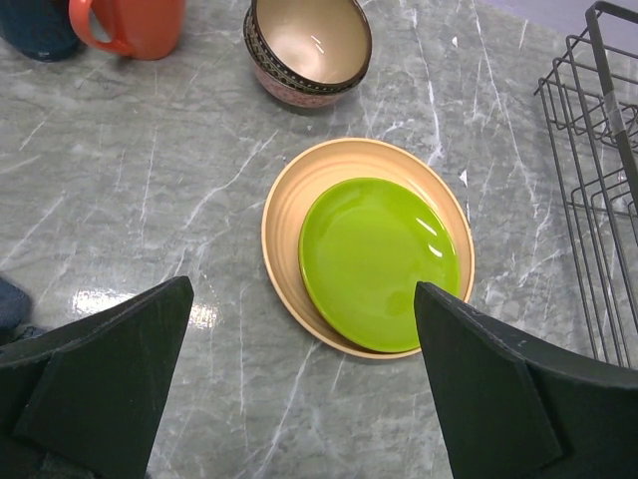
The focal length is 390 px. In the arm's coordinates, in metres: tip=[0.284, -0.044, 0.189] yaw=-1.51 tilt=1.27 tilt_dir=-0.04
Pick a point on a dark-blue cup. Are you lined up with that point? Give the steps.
Dark-blue cup: pixel (35, 25)
Going straight down, the gripper lands at: (242, 341)
Error right in the picture: about -0.181 m
Error up in the picture: about 0.222 m
Picture right, in the arm's axes = (cos(yaw), sin(yaw)) = (cos(-1.51), sin(-1.51)) = (0.061, -0.998)
Picture up, in the arm's axes = (-sin(yaw), cos(yaw)) = (0.998, 0.061)
Move = error right * picture right + error up * picture up = -0.181 * (0.061, -0.998) + 0.222 * (0.998, 0.061) = (0.211, 0.194) m
New position = tip + move = (0.284, -0.044) + (0.211, 0.194) = (0.495, 0.150) m
Distance to move = sqrt(0.211^2 + 0.194^2) = 0.287 m
Lined up (within 0.02 m)? 0.287 >= 0.02, so no
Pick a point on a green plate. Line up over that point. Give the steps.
Green plate: pixel (379, 261)
Going straight down, the gripper lands at: (242, 341)
Error right in the picture: about 0.111 m
Error up in the picture: about 0.070 m
Picture right, in the arm's axes = (cos(yaw), sin(yaw)) = (cos(-1.51), sin(-1.51)) = (0.061, -0.998)
Picture up, in the arm's axes = (-sin(yaw), cos(yaw)) = (0.998, 0.061)
Move = error right * picture right + error up * picture up = 0.111 * (0.061, -0.998) + 0.070 * (0.998, 0.061) = (0.077, -0.107) m
New position = tip + move = (0.284, -0.044) + (0.077, -0.107) = (0.361, -0.151) m
Distance to move = sqrt(0.077^2 + (-0.107)^2) = 0.132 m
Already lined up (within 0.02 m)? 0.132 >= 0.02, so no
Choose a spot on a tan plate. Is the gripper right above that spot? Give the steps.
Tan plate: pixel (284, 239)
Going straight down, the gripper lands at: (242, 341)
Error right in the picture: about 0.027 m
Error up in the picture: about 0.083 m
Picture right, in the arm's axes = (cos(yaw), sin(yaw)) = (cos(-1.51), sin(-1.51)) = (0.061, -0.998)
Picture up, in the arm's axes = (-sin(yaw), cos(yaw)) = (0.998, 0.061)
Move = error right * picture right + error up * picture up = 0.027 * (0.061, -0.998) + 0.083 * (0.998, 0.061) = (0.084, -0.022) m
New position = tip + move = (0.284, -0.044) + (0.084, -0.022) = (0.368, -0.066) m
Distance to move = sqrt(0.084^2 + (-0.022)^2) = 0.087 m
Lined up (within 0.02 m)? 0.087 >= 0.02, so no
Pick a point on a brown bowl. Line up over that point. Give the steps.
Brown bowl: pixel (307, 45)
Going straight down, the gripper lands at: (242, 341)
Error right in the picture: about 0.036 m
Error up in the picture: about 0.277 m
Picture right, in the arm's axes = (cos(yaw), sin(yaw)) = (cos(-1.51), sin(-1.51)) = (0.061, -0.998)
Picture up, in the arm's axes = (-sin(yaw), cos(yaw)) = (0.998, 0.061)
Move = error right * picture right + error up * picture up = 0.036 * (0.061, -0.998) + 0.277 * (0.998, 0.061) = (0.279, -0.019) m
New position = tip + move = (0.284, -0.044) + (0.279, -0.019) = (0.563, -0.063) m
Distance to move = sqrt(0.279^2 + (-0.019)^2) = 0.280 m
Already lined up (within 0.02 m)? 0.280 >= 0.02, so no
